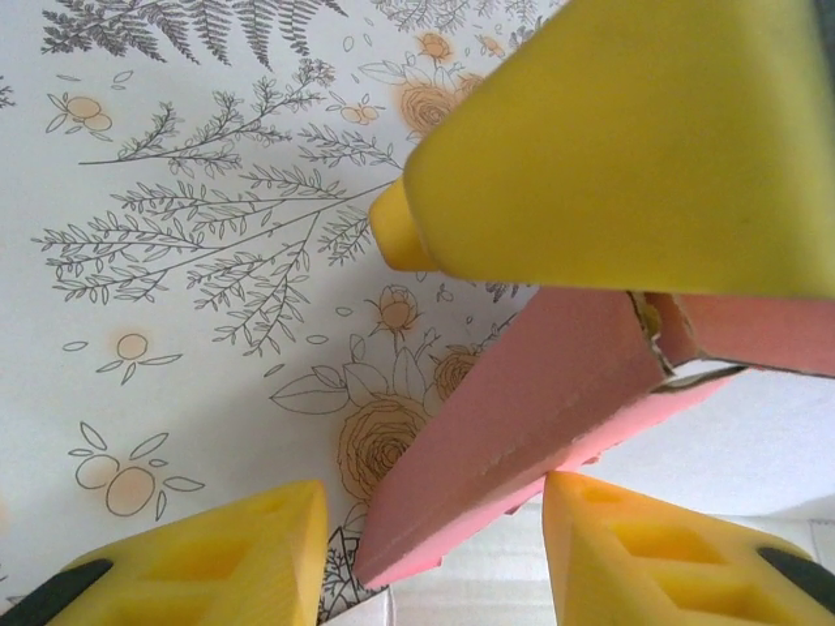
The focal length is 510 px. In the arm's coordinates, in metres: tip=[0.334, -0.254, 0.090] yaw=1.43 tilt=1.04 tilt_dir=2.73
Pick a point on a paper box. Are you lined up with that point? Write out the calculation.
Paper box: at (576, 378)
Going straight down, the gripper lands at: (431, 499)
Offset right in the picture ~ 0.008 m
Offset up in the picture ~ 0.011 m
Picture right, in the arm's axes = (cos(yaw), sin(yaw)) = (cos(1.43), sin(1.43)) = (0.140, 0.990)
Picture up, in the arm's axes = (-sin(yaw), cos(yaw)) = (-0.990, 0.140)
Move = offset right * picture right + offset up * picture up = 0.008 * (0.140, 0.990) + 0.011 * (-0.990, 0.140) = (-0.010, 0.009) m
New position = tip + move = (0.334, -0.254) + (-0.010, 0.009) = (0.324, -0.245) m
Length of the move = sqrt((-0.010)**2 + 0.009**2) = 0.013 m
Lined up (within 0.02 m)? 0.013 < 0.02, so yes
